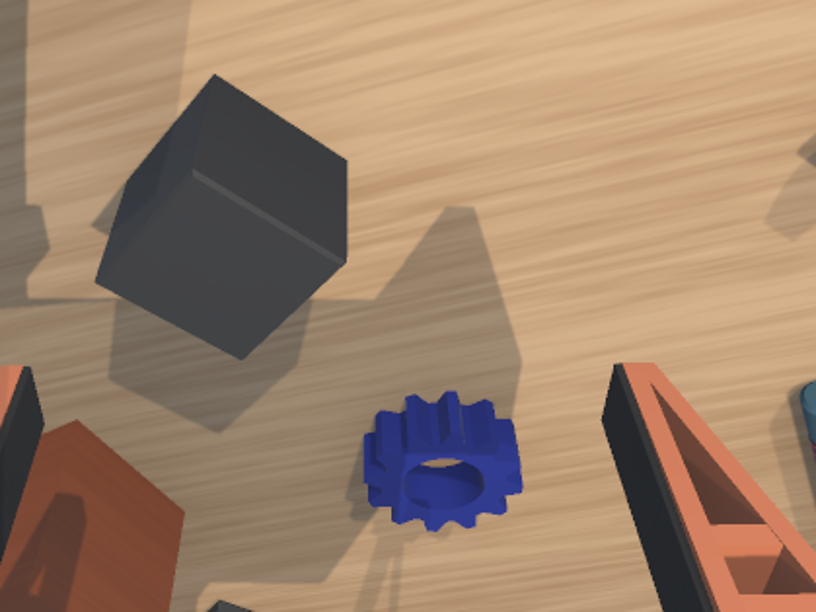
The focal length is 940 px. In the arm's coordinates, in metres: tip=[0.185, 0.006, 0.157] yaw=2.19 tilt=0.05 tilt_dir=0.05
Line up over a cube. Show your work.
Cube: pixel (228, 223)
Going straight down, the gripper lands at: (331, 116)
Error right in the image ≈ -0.015 m
Error up in the image ≈ 0.000 m
Image right, in the arm's axes = (cos(yaw), sin(yaw)) = (cos(2.19), sin(2.19)) = (-0.580, 0.814)
Image up, in the arm's axes = (-sin(yaw), cos(yaw)) = (-0.814, -0.580)
Move = error right * image right + error up * image up = -0.015 * (-0.580, 0.814) + 0.000 * (-0.814, -0.580) = (0.009, -0.012) m
New position = tip + move = (0.185, 0.006) + (0.009, -0.012) = (0.194, -0.006) m
Distance to move = sqrt(0.009^2 + (-0.012)^2) = 0.015 m
Lined up before moving (within 0.02 m)? 0.015 < 0.02, so yes
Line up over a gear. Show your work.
Gear: pixel (443, 484)
Going straight down, the gripper lands at: (331, 116)
Error right in the image ≈ 0.026 m
Error up in the image ≈ -0.093 m
Image right, in the arm's axes = (cos(yaw), sin(yaw)) = (cos(2.19), sin(2.19)) = (-0.580, 0.814)
Image up, in the arm's axes = (-sin(yaw), cos(yaw)) = (-0.814, -0.580)
Move = error right * image right + error up * image up = 0.026 * (-0.580, 0.814) + (-0.093) * (-0.814, -0.580) = (0.061, 0.075) m
New position = tip + move = (0.185, 0.006) + (0.061, 0.075) = (0.246, 0.081) m
Distance to move = sqrt(0.061^2 + 0.075^2) = 0.097 m
Lined up before moving (within 0.02 m)? 0.097 >= 0.02, so no
